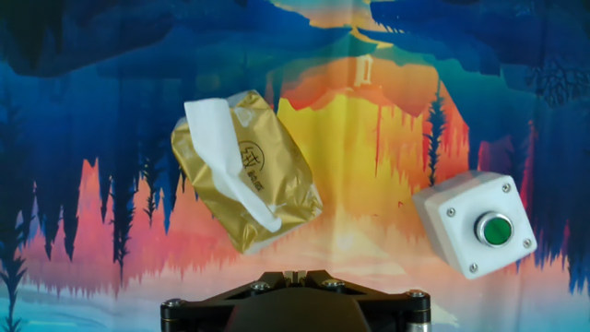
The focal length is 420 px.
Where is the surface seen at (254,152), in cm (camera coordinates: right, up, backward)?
(-3.8, 1.7, -35.7)

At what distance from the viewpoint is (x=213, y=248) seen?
41.9 centimetres

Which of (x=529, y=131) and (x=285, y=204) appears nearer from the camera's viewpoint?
(x=285, y=204)

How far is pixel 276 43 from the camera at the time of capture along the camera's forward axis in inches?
15.95

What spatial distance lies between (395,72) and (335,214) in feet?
0.505

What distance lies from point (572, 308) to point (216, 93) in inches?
17.17

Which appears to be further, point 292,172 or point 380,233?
point 380,233

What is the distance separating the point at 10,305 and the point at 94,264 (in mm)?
94

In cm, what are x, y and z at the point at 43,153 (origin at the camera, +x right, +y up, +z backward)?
(-24.6, 1.8, -40.3)

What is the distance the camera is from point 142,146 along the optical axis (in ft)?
1.335

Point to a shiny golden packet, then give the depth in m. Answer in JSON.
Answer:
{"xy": [268, 188], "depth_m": 0.356}

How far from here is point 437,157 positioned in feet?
1.390

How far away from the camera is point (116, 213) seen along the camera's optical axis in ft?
1.347

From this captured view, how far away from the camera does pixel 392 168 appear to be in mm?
422

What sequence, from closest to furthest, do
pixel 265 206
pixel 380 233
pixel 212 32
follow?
pixel 265 206 < pixel 212 32 < pixel 380 233

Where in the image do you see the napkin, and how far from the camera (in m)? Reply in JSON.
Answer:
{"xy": [219, 146], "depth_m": 0.326}

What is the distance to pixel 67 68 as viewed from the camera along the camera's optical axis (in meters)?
0.397

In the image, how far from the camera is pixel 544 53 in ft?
1.379

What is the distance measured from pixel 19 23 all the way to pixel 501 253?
487 millimetres

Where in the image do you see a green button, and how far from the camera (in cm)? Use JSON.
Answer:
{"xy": [498, 231], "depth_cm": 34.7}
